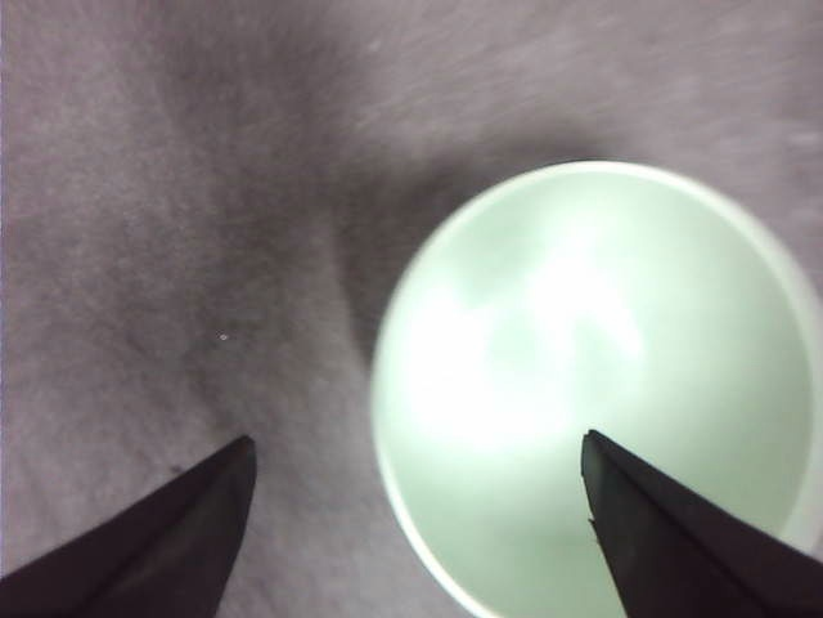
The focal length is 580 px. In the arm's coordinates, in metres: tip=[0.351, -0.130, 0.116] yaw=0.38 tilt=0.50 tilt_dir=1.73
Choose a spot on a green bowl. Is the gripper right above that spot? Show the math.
Green bowl: pixel (596, 295)
Where the gripper would land: (406, 433)
Gap right in the image ≈ 0.072 m
Gap up in the image ≈ 0.046 m
Image right, in the arm's axes = (cos(yaw), sin(yaw)) = (cos(0.38), sin(0.38)) = (0.929, 0.371)
Image up, in the arm's axes = (-sin(yaw), cos(yaw)) = (-0.371, 0.929)
Move = gap right · image right + gap up · image up = 0.072 · (0.929, 0.371) + 0.046 · (-0.371, 0.929) = (0.050, 0.069) m
New position = tip + move = (0.351, -0.130) + (0.050, 0.069) = (0.401, -0.061) m
Length of the move = √(0.050² + 0.069²) = 0.085 m
Lined up (within 0.02 m)? 0.085 ≥ 0.02, so no
